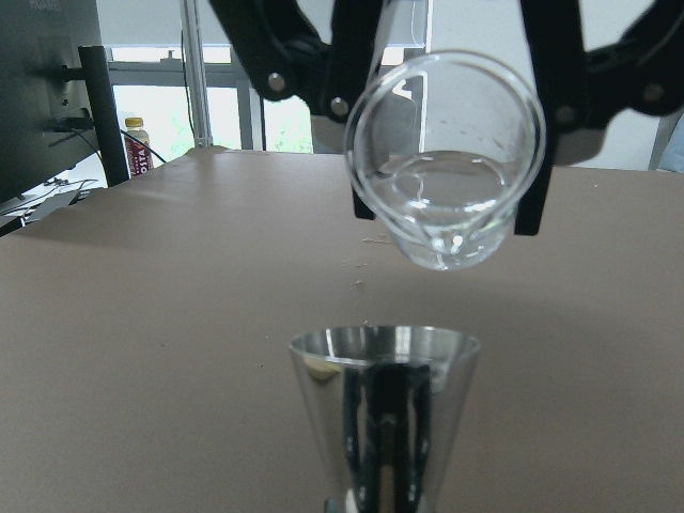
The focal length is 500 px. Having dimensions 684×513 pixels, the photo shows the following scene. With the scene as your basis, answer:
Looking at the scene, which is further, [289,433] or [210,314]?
[210,314]

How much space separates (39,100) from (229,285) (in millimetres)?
517

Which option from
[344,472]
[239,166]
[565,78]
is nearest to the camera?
[344,472]

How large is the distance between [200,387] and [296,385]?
2.94 inches

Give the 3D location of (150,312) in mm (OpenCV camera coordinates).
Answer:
(-190, 53, 490)

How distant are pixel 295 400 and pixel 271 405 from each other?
0.059 ft

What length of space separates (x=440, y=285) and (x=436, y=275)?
0.088 ft

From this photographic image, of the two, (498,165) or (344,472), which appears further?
(498,165)

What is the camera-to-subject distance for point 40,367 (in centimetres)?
40.8

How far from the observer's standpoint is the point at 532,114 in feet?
0.609

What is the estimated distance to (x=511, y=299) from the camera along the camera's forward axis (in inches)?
20.29

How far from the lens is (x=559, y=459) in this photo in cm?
32.3

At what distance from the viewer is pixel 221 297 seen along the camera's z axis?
0.518m

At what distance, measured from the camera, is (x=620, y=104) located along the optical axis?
184 mm

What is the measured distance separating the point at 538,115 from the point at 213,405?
0.973 ft

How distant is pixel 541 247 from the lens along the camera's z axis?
2.109 ft

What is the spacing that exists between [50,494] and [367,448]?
282mm

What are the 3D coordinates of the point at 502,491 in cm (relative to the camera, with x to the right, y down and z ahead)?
(9.7, 14.0, 30.0)

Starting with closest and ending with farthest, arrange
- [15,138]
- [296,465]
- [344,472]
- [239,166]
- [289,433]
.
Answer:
1. [344,472]
2. [296,465]
3. [289,433]
4. [15,138]
5. [239,166]

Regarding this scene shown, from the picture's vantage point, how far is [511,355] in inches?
16.81

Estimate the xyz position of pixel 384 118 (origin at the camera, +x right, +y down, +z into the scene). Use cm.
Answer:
(1.6, -5.5, 19.3)

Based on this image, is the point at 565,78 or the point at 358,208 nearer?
the point at 565,78

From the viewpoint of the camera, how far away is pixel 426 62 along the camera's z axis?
0.186 metres
